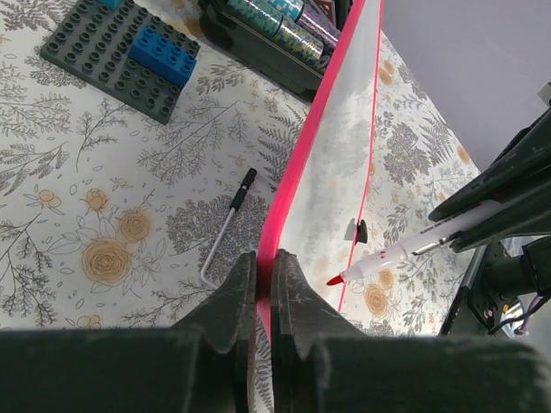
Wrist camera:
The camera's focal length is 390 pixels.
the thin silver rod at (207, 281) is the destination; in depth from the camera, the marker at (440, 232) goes farther
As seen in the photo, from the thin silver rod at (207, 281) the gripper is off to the right.
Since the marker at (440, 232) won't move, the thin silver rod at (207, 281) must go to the right in the image to meet it.
